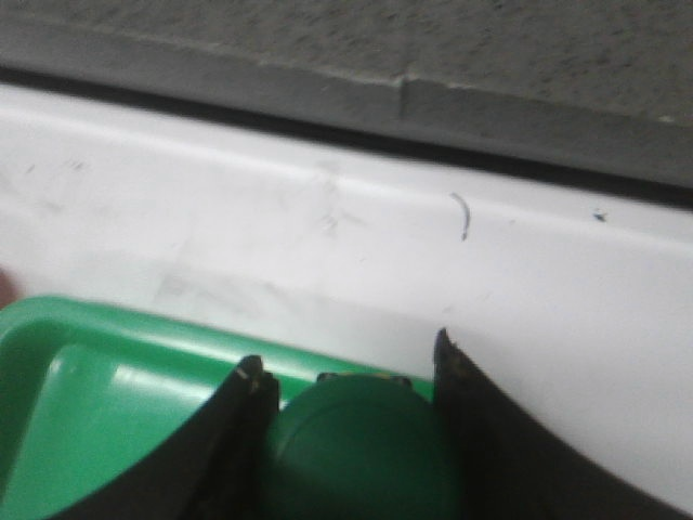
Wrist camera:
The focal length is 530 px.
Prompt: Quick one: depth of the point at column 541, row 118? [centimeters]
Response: ~21.6 centimeters

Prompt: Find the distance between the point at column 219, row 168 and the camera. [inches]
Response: ~12.1 inches

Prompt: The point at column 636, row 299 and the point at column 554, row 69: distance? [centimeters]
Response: ~13.8 centimeters

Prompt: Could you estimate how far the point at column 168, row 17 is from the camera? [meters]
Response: ~0.224 meters

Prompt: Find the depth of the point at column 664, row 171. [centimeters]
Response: ~23.5 centimeters

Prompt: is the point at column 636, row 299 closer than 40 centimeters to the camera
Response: Yep

